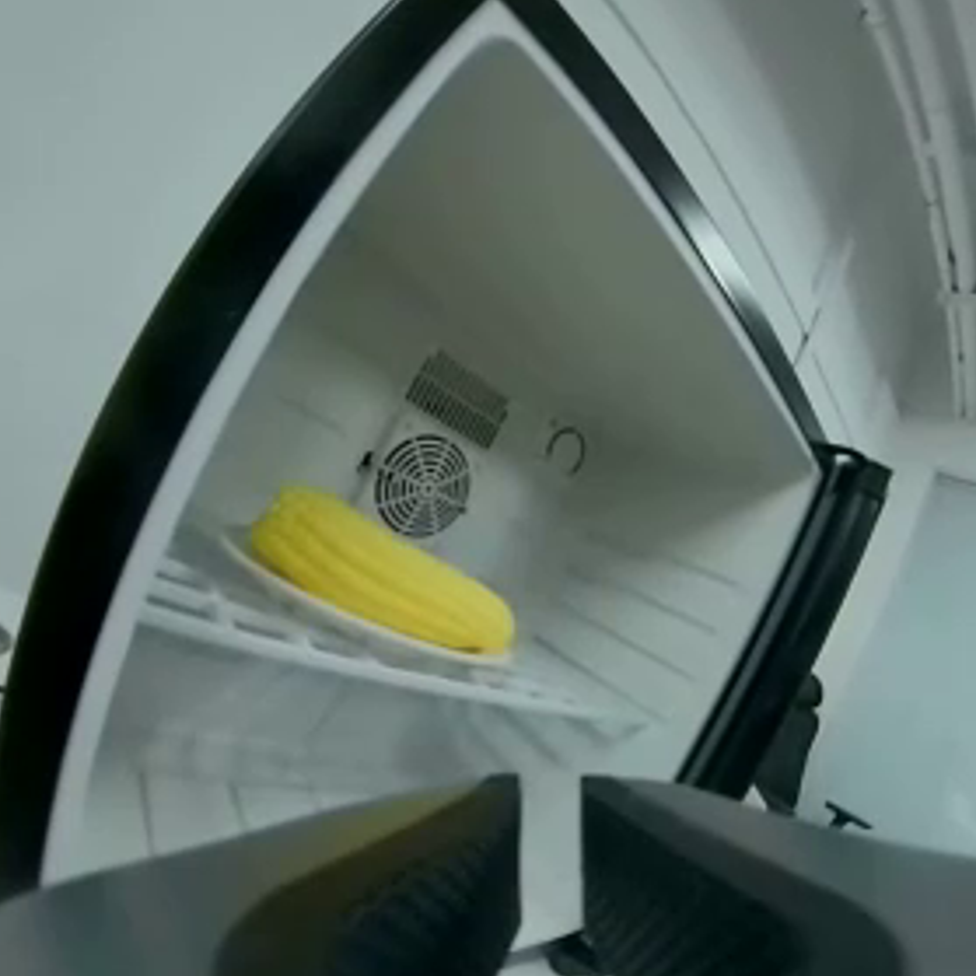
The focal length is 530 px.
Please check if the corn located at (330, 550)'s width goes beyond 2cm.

yep

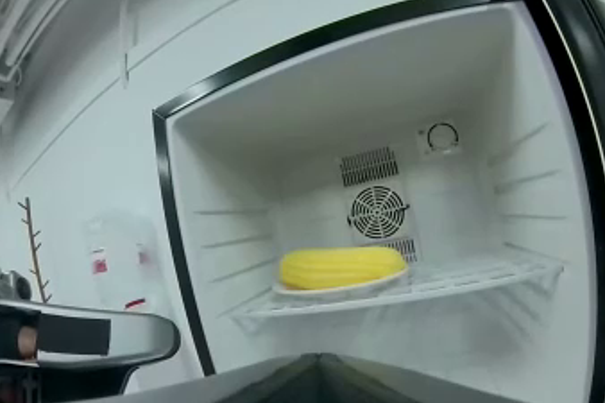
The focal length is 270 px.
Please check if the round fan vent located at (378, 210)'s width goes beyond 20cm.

nope

